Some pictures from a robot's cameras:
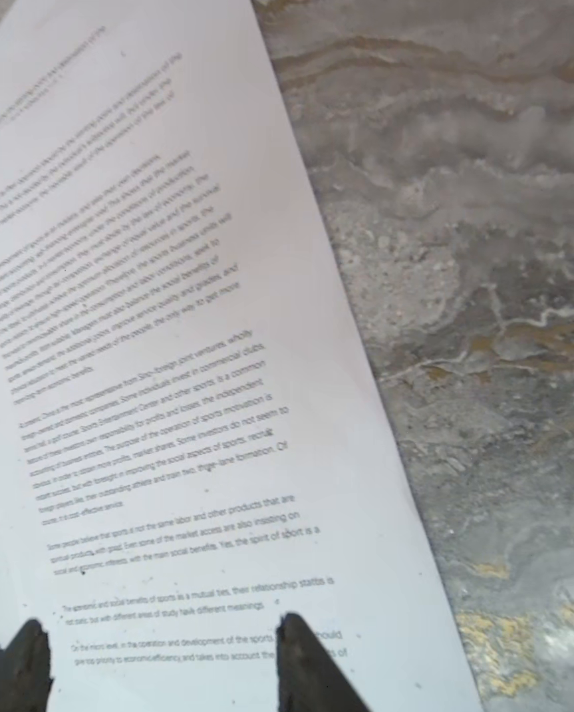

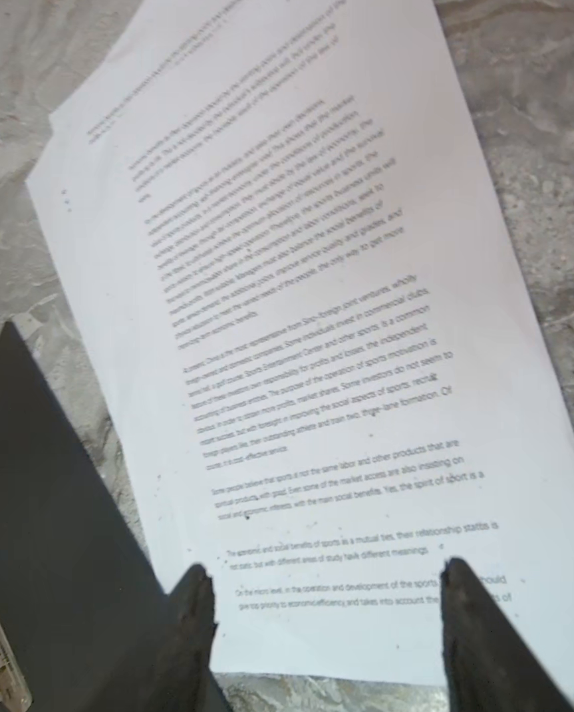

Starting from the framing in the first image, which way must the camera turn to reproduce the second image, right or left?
left
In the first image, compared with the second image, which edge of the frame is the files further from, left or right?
right
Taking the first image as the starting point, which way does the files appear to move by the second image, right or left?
right
